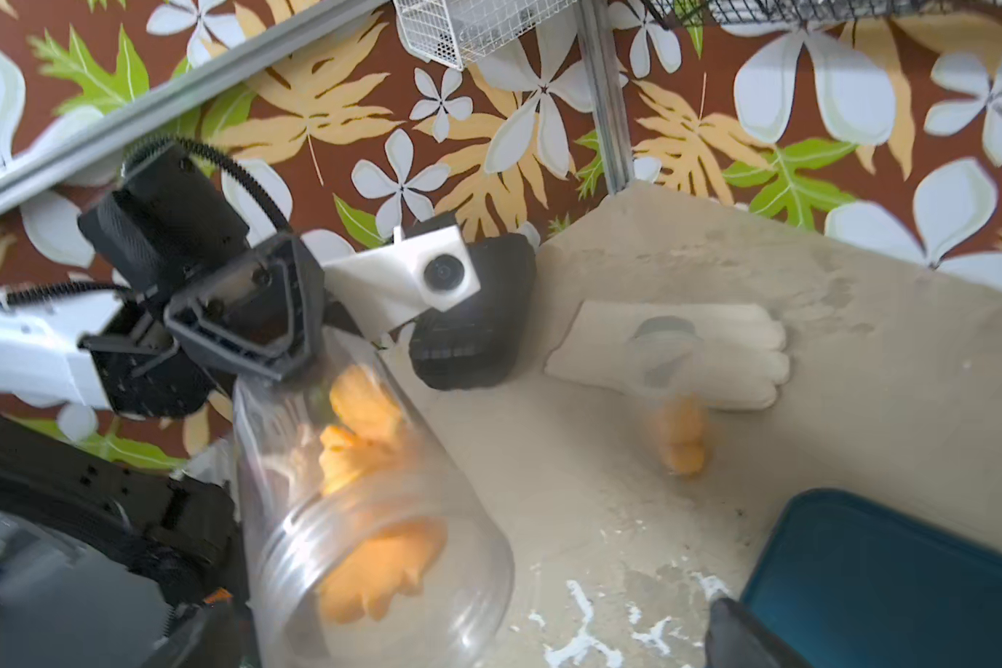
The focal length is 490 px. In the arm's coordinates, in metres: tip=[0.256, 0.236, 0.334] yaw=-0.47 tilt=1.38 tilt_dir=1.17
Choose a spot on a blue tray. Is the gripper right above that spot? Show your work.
Blue tray: at (944, 591)
Going straight down, the gripper lands: below the picture
Gap right in the picture ≈ 0.216 m
Gap up in the picture ≈ 0.119 m
Picture right, in the arm's axes = (cos(yaw), sin(yaw)) = (cos(-0.47), sin(-0.47)) = (0.892, -0.453)
Picture up, in the arm's axes = (-sin(yaw), cos(yaw)) = (0.453, 0.892)
Move = gap right × picture right + gap up × picture up = 0.216 × (0.892, -0.453) + 0.119 × (0.453, 0.892) = (0.247, 0.008) m
Target = tip + move = (0.256, 0.236) + (0.247, 0.008) = (0.503, 0.244) m
Length of the move = √(0.247² + 0.008²) = 0.247 m
Lined up (within 0.02 m)? 0.247 ≥ 0.02, so no
